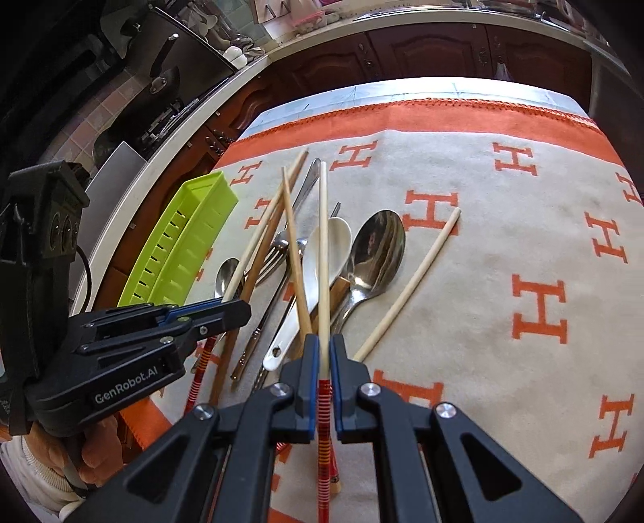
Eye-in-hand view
Taking depth into account, the like chopstick located at 323,241 and point 135,387 are 127 millimeters apart.
Looking through the camera, point 442,397 is about 122 millimeters away.
The actual distance between point 260,97 and point 249,72 is close to 104 millimeters.
In this image, point 260,97 is behind point 249,72 by roughly 90 millimeters.
The depth at point 291,419 is 70 millimeters.
Taking depth into account, point 151,342 and point 291,419 are 75 millimeters apart.
